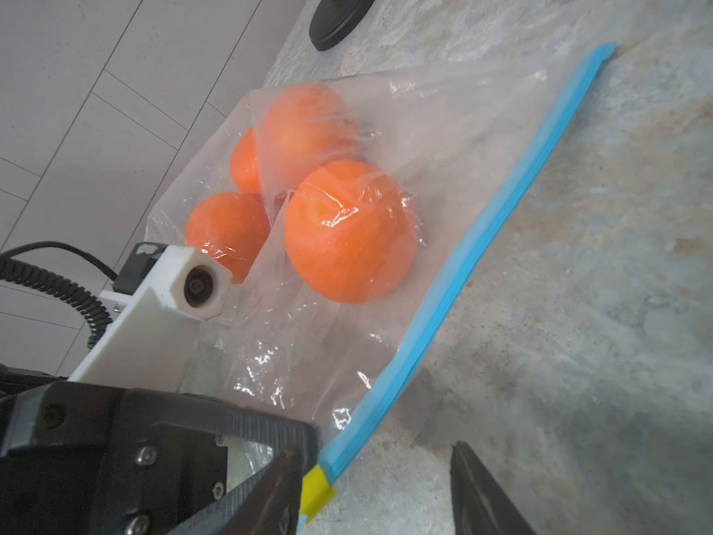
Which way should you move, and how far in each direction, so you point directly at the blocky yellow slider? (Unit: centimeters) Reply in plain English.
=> The end effector points straight at the blocky yellow slider after shifting 1.9 cm to the left and 1.5 cm down.
